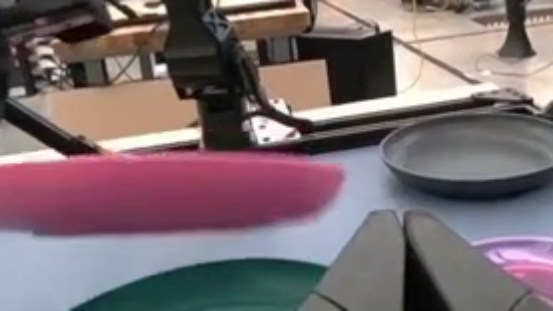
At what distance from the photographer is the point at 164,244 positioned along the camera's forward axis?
60.7 centimetres

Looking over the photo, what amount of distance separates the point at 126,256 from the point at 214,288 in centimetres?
16.5

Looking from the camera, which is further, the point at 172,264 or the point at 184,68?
the point at 184,68

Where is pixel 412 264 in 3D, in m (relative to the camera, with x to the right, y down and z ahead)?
(0.018, 0.014, 0.085)

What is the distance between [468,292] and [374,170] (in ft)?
2.10

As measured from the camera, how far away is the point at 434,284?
0.255 ft

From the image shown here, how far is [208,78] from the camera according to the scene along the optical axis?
71.0 centimetres

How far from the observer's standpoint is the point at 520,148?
2.268ft

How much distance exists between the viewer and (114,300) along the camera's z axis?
44.6cm

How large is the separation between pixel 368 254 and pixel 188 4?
0.61m

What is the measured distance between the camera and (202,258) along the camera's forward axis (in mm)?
572

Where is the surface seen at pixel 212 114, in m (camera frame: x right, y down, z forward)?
(-0.071, -0.048, 0.755)

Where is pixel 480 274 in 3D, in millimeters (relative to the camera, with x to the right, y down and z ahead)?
(25, 15, 78)

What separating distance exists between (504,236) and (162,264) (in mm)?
292

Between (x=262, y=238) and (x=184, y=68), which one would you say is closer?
(x=262, y=238)

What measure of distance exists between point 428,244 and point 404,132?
66.7 cm

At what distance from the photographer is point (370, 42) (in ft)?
8.58

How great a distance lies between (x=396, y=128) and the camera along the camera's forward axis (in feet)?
2.58

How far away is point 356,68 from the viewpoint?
103.00 inches

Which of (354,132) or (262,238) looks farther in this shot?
(354,132)

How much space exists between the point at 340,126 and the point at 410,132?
10.7 cm
